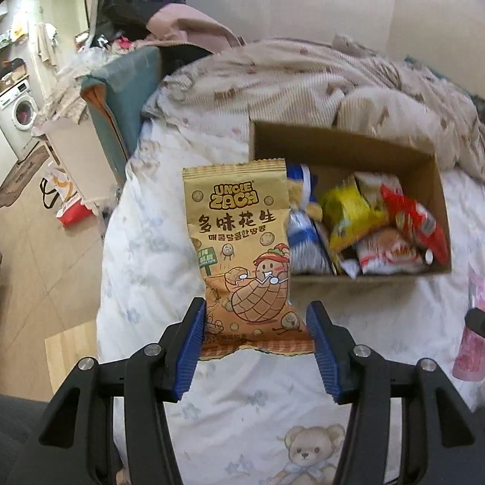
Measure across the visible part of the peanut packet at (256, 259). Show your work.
Actual size ~ 4.5 cm
Opposite edges: (198, 265), (289, 256)
Size in pixels = sqrt((289 - 198)**2 + (265 - 256)**2) = 91 px
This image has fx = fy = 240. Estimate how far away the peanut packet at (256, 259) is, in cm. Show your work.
Distance from the camera = focal length * actual size / size in pixels = 240 * 4.5 / 91 = 11.9 cm
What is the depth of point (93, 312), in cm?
71.4
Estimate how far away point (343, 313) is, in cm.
29.5
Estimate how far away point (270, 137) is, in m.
0.284
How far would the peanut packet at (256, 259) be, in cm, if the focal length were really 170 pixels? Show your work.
Distance from the camera = focal length * actual size / size in pixels = 170 * 4.5 / 91 = 8.4 cm
